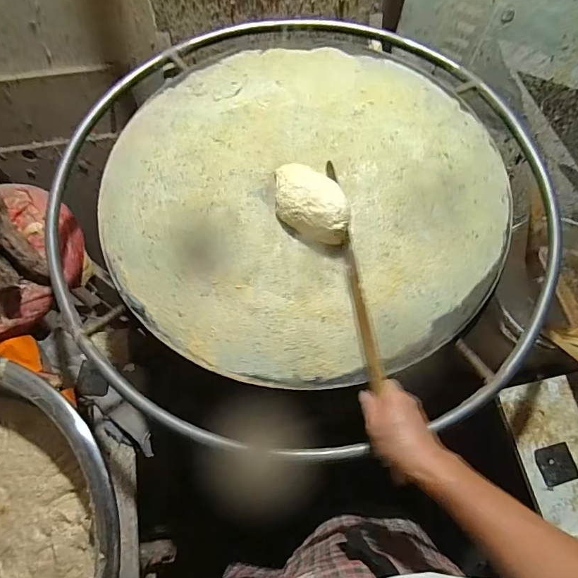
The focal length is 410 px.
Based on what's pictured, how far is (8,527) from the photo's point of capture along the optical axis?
22.93 inches

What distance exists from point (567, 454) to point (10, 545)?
88.1 centimetres

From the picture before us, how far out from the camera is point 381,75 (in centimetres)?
75.9

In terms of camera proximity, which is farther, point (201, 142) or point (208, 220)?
point (201, 142)

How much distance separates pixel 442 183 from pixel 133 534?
2.514ft

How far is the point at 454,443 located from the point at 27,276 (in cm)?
85.2

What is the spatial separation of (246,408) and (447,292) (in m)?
0.977

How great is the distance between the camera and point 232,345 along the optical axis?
0.565 meters

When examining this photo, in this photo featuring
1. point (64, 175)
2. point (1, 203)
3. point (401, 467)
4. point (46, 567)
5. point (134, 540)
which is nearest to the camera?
point (401, 467)

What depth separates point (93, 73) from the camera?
3.328 feet

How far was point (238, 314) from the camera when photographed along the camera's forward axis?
0.581m

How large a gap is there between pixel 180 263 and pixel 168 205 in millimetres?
105

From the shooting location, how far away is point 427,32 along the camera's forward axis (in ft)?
3.100

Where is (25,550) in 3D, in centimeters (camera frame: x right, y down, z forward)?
(-38.6, 38.5, 56.7)

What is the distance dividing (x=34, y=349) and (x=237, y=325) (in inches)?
17.43

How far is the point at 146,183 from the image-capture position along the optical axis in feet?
2.230

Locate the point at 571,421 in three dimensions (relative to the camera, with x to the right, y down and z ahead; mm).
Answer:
(487, 230, 676)

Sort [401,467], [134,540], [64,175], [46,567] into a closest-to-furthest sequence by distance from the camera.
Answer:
[401,467] → [46,567] → [134,540] → [64,175]

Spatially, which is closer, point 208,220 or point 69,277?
point 208,220

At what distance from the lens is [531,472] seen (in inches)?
25.35

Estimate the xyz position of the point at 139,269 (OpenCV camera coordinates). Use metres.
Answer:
(-0.223, -0.025, 0.617)

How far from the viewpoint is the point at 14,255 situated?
733 mm

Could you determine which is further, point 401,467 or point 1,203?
point 1,203
